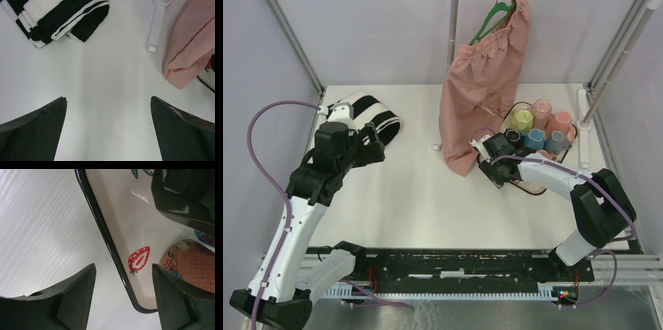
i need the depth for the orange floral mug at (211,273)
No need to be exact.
Roughly 155 millimeters.

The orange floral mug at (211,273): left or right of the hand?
Right.

